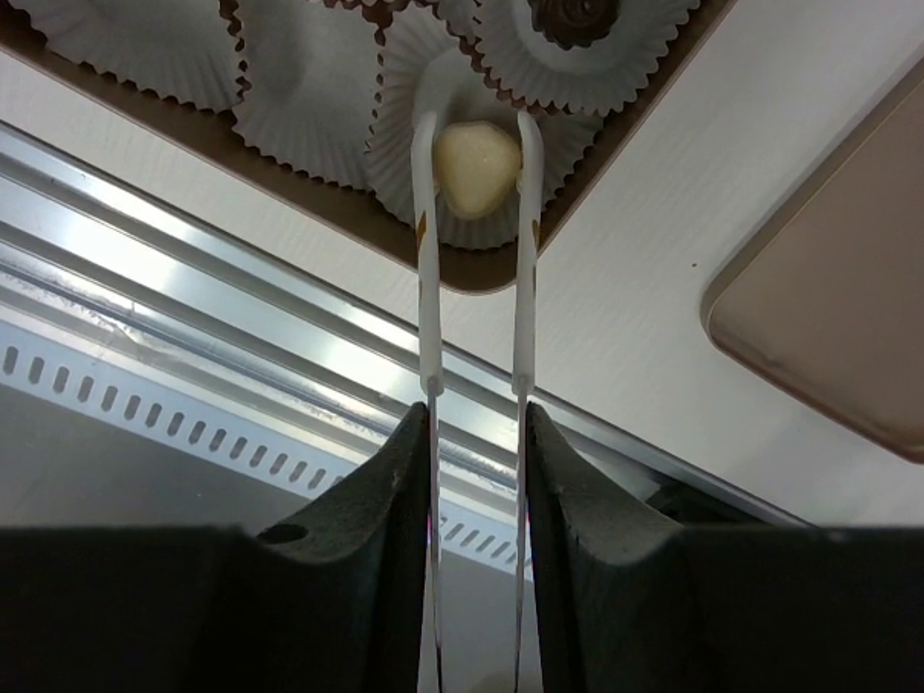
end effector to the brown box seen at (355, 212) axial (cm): 8.2
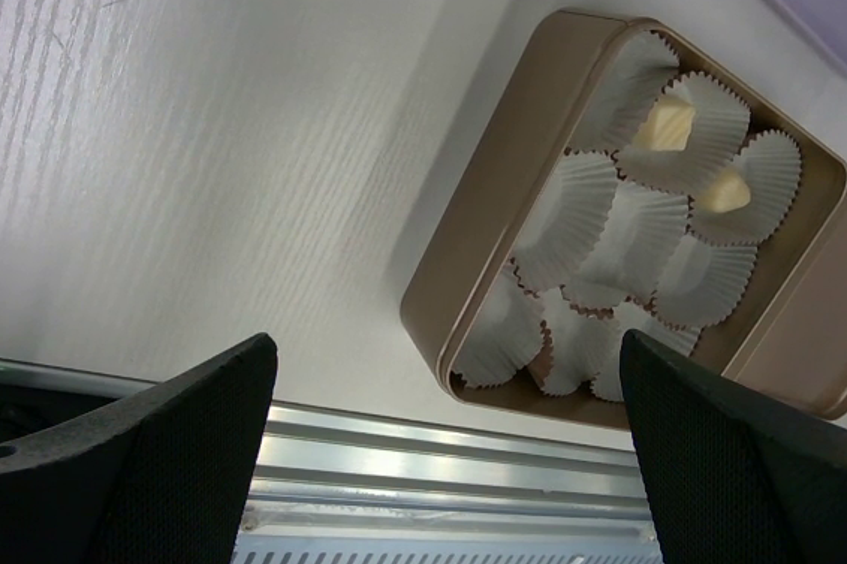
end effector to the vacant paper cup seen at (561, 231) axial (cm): 12.8
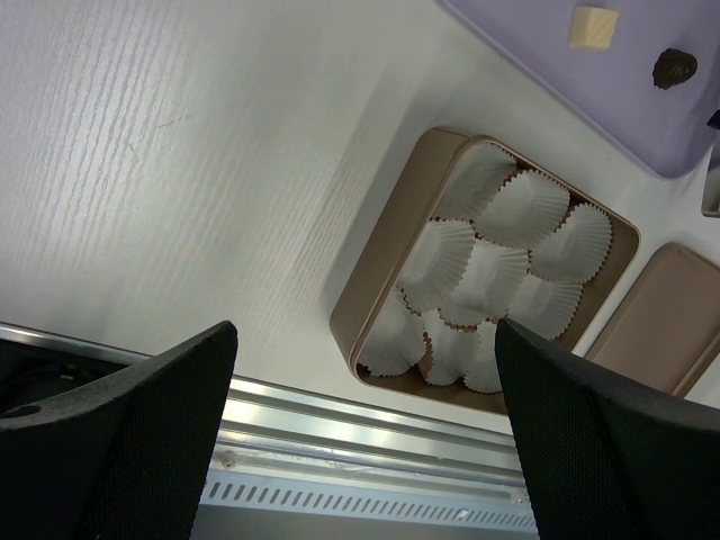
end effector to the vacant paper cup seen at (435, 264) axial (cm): 14.3
